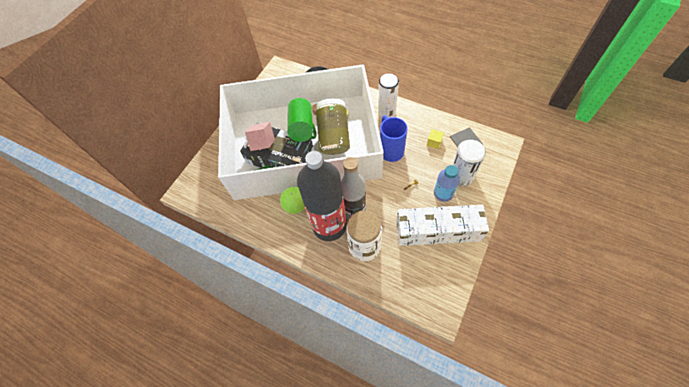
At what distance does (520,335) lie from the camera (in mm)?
1662

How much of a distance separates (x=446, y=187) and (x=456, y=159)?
3.03 inches

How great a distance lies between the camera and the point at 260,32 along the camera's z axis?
2678mm

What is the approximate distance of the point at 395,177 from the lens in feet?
3.391

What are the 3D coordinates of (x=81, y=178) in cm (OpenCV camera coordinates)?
(-37.3, -2.1, 55.0)

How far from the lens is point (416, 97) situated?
232.0cm

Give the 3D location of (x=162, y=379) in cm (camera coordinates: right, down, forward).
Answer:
(-78.3, 79.8, 166.7)

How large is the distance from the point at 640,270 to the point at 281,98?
70.24 inches

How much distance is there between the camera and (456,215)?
2.933 feet

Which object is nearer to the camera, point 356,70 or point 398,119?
point 398,119

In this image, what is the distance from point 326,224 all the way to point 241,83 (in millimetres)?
489

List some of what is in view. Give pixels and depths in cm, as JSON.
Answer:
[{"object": "can", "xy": [469, 161], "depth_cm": 90.5}, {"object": "mug", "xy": [393, 145], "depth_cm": 98.7}, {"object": "cube", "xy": [435, 139], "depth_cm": 104.2}, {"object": "bottle", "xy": [352, 188], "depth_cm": 84.2}]

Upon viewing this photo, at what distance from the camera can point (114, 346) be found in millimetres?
1743

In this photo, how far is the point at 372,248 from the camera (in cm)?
85.8

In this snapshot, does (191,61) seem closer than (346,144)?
No

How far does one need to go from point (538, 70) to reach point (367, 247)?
210.2 centimetres

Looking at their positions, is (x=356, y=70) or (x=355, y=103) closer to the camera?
(x=356, y=70)

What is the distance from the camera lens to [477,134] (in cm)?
108.4
